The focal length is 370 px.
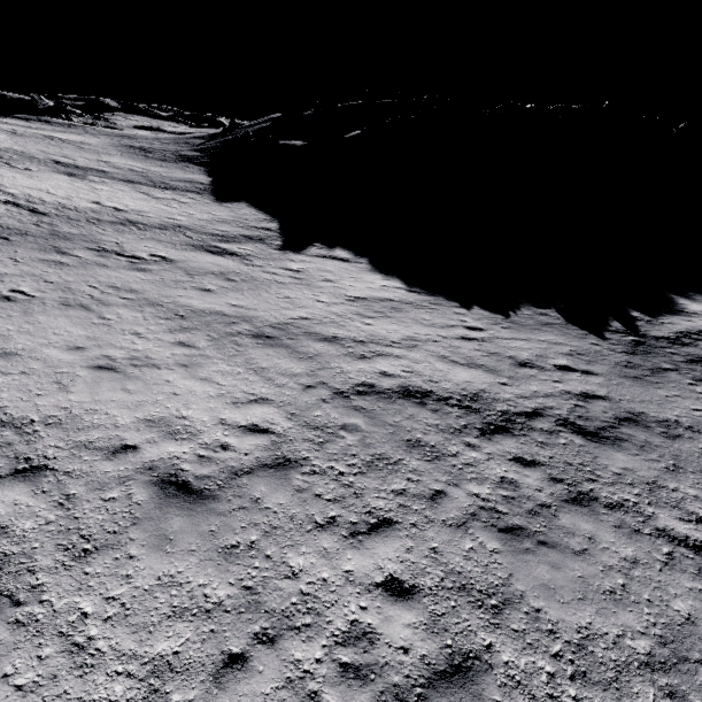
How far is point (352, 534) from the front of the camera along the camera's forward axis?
6.07m

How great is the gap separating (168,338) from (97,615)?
7.28m

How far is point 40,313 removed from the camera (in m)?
10.5

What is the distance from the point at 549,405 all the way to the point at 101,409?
10.8 m

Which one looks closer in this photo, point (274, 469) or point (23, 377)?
point (274, 469)

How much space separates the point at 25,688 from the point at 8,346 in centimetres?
775

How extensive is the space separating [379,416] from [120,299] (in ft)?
31.1

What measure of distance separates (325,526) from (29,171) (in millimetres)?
34281

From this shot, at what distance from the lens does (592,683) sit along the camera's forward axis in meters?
4.67

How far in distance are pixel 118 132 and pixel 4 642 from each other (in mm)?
91367

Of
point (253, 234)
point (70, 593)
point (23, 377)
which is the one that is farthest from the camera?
point (253, 234)

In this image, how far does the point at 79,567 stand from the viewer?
4.99 metres

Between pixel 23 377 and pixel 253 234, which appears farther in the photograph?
pixel 253 234

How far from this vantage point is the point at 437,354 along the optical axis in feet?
39.0

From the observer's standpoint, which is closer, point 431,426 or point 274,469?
point 274,469

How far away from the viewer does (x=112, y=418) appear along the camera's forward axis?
24.4 feet

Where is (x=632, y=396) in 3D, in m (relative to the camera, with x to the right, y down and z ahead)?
(8.15, 1.33, 10.54)

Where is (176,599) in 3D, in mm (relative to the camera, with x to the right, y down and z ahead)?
(-2273, 3230, 4859)

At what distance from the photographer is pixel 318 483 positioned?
6893 millimetres

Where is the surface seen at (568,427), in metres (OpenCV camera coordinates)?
(5.43, 1.92, 9.14)

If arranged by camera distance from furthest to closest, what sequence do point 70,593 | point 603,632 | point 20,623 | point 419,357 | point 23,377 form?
point 419,357, point 23,377, point 603,632, point 70,593, point 20,623

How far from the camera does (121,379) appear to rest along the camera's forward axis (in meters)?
8.55

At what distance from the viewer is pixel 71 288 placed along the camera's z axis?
39.7 feet
